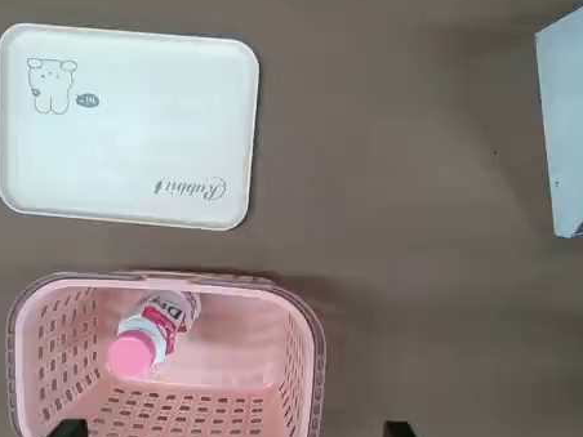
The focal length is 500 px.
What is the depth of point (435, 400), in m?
0.646
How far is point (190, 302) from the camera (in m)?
0.572
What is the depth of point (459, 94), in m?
0.584
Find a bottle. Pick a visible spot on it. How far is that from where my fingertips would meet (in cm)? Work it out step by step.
Where the fingertips would meet: pixel (238, 428), depth ≈ 15.6 cm
Bottle: pixel (164, 316), depth ≈ 49.3 cm
Ahead = object depth - fingertip depth = 49.3 - 15.6 = 33.7 cm
Right of the fingertips ≈ -9.1 cm
Down from the fingertips ≈ -0.1 cm
Distance = √(ahead² + right² + down²) = √(33.7² + (-9.1)² + (-0.1)²) = 34.9 cm
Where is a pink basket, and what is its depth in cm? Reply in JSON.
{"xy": [227, 410], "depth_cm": 61.5}
